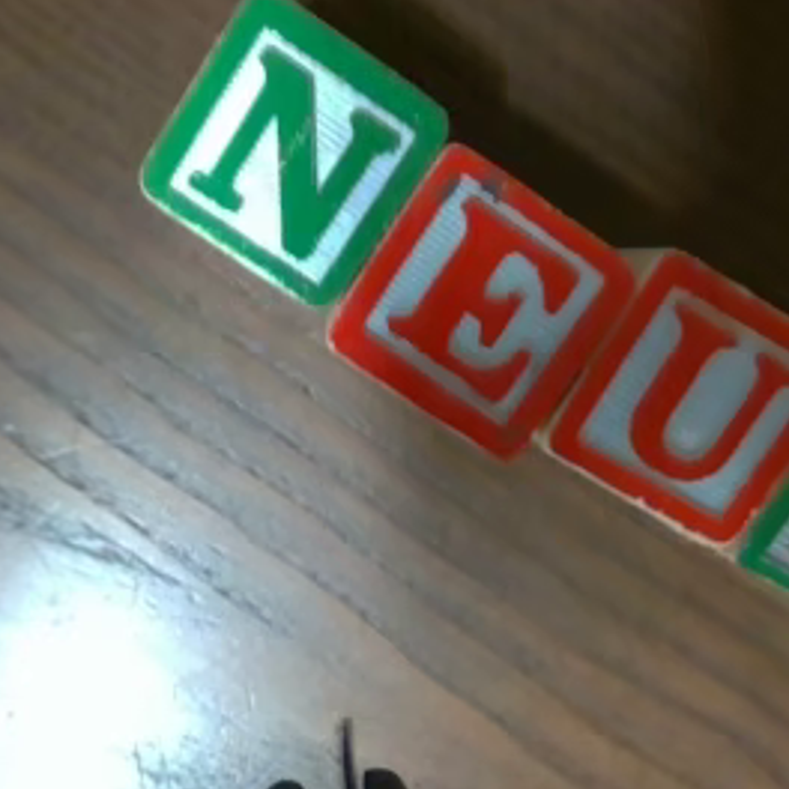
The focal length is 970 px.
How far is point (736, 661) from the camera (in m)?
0.166
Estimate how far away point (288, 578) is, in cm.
16.5
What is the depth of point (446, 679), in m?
0.169
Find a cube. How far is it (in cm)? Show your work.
Position in the image: (300, 138)
Edges: (226, 248), (359, 49)
Size in pixels = √((359 - 226)² + (248 - 49)²) = 239 px
Real size ≈ 2.9 cm
Depth = focal length × real size / size in pixels = 970 × 2.9 / 239 = 11.8 cm
